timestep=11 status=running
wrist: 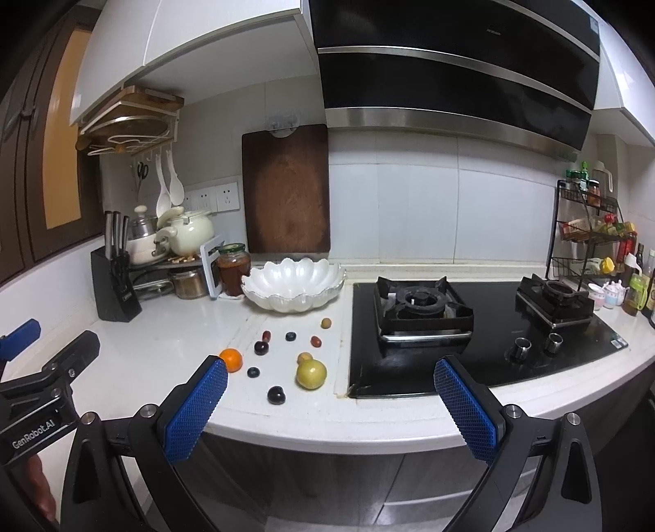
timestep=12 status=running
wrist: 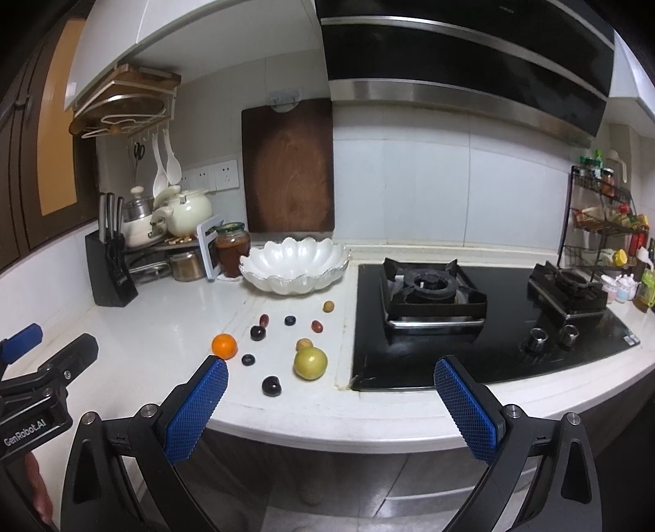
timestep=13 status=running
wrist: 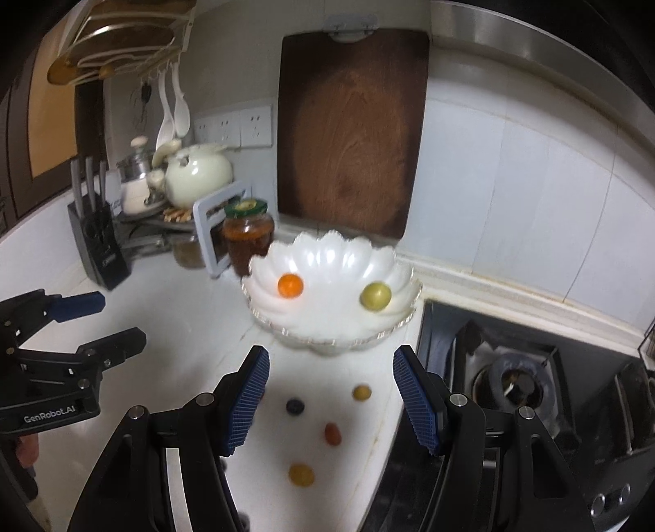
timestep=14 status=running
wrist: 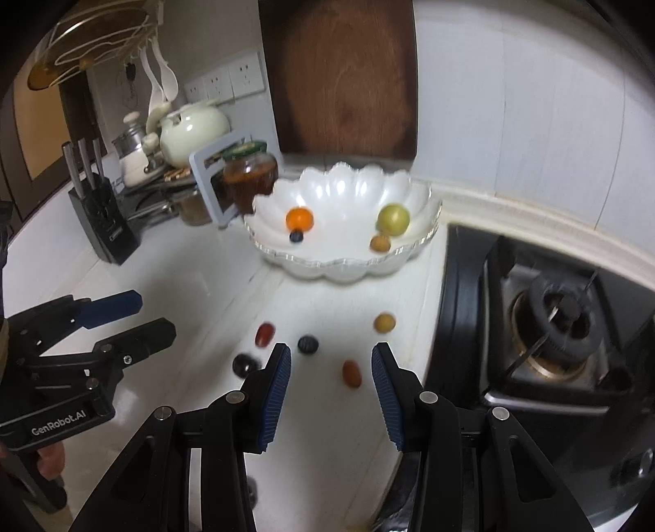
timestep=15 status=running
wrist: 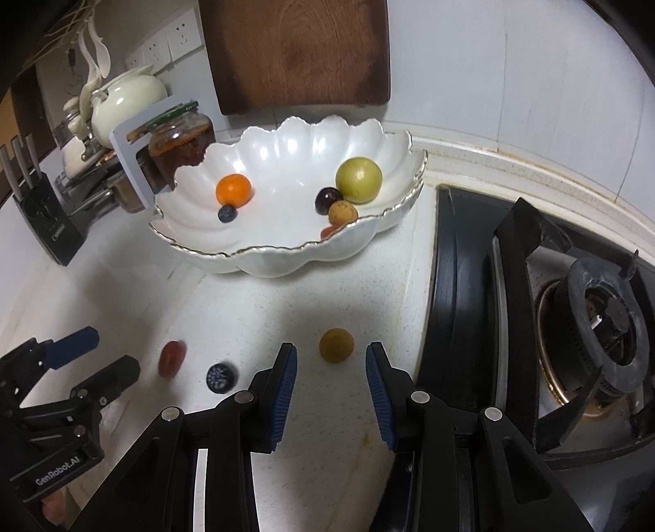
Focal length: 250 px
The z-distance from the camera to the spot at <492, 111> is 22.0 centimetres.
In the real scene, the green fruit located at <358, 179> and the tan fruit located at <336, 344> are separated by 15.6 centimetres, point to point.
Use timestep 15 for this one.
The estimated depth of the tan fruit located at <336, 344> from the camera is 15.5 centimetres.
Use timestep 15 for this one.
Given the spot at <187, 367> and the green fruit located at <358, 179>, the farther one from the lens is the green fruit located at <358, 179>.
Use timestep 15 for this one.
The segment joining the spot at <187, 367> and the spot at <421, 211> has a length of 27.0 centimetres.
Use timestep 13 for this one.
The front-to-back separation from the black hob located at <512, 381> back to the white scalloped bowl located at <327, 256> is 24.9 centimetres.
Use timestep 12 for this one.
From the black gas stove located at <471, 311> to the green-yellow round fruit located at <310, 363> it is 30.9 centimetres.
